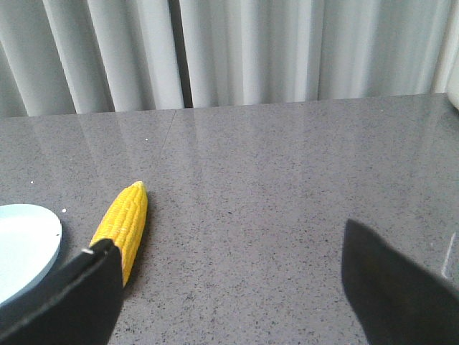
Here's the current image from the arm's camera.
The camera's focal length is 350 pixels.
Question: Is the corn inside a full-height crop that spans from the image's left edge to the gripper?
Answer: yes

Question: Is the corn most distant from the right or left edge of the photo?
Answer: right

